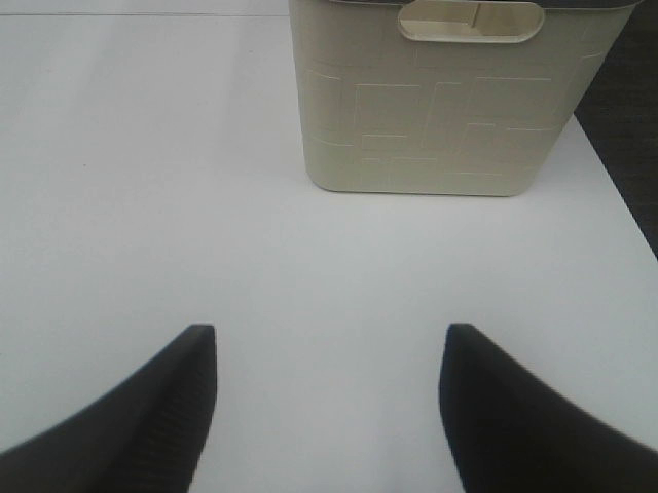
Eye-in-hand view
Q: For this frame, decide whether the end effector is aligned with the bin at 430,97 to within 50 mm. (Y/N)
A: N
Q: From the fingertips, how far forward (along the gripper axis) is the bin at 430,97? No need to be exact.
A: about 298 mm
